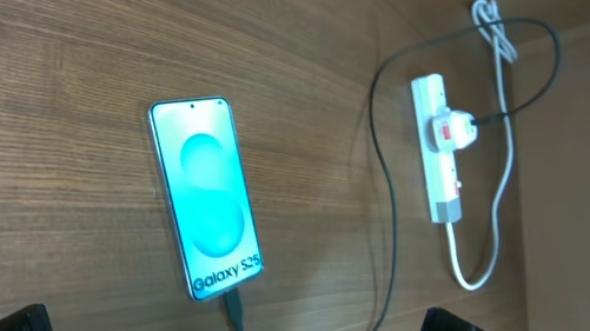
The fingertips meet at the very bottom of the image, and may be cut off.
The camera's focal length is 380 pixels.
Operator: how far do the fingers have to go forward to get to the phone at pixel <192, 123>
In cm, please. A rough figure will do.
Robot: About 20 cm
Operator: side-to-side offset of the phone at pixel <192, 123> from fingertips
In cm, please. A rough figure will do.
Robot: Left 4 cm
